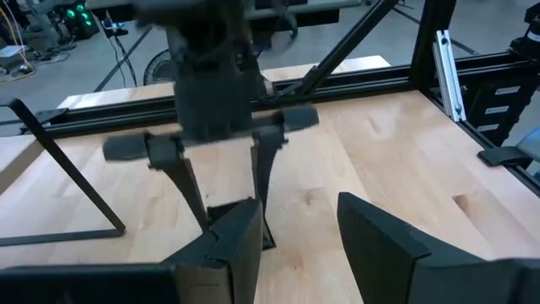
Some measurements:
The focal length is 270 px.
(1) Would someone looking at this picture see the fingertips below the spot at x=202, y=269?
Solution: No
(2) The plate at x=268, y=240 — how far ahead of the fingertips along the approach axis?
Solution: 6 inches
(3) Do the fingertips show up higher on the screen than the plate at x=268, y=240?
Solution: Yes
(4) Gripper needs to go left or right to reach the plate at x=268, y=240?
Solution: Left
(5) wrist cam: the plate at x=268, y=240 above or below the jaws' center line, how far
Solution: Down by 5 inches
